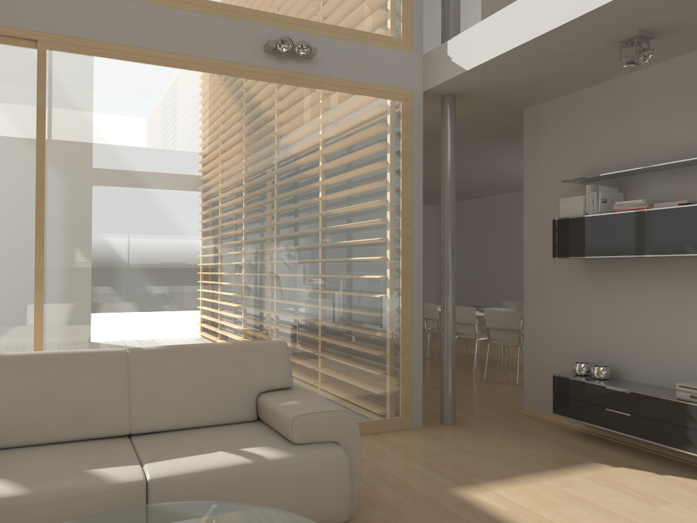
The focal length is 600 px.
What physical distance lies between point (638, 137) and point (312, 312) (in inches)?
105

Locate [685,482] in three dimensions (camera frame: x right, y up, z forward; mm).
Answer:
(2007, -1315, 3592)

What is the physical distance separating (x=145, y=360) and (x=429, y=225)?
10.6 metres

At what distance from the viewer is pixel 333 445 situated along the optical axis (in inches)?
114

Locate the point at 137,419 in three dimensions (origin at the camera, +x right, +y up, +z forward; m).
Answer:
(-1.05, -0.79, 3.01)

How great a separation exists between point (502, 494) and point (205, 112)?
120 inches

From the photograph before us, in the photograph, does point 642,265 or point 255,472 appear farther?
point 642,265

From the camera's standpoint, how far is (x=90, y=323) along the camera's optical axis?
378 cm

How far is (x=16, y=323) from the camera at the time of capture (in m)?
3.63

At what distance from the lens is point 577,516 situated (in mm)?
3086

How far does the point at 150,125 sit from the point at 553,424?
3.84m

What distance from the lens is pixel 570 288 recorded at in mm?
4897

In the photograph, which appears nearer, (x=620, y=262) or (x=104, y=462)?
(x=104, y=462)

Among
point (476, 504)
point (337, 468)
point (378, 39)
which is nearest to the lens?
point (337, 468)

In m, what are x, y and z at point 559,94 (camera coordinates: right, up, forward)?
(1.72, 1.37, 4.94)

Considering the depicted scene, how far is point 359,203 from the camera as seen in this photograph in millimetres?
4623

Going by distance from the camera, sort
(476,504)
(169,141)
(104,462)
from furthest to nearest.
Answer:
(169,141) → (476,504) → (104,462)

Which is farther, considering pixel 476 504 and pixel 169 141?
pixel 169 141

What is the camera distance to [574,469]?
3820 millimetres

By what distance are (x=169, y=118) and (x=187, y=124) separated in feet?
0.40

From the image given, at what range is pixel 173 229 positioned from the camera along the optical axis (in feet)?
13.2

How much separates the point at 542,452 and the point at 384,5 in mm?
3538

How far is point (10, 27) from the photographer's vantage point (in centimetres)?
361
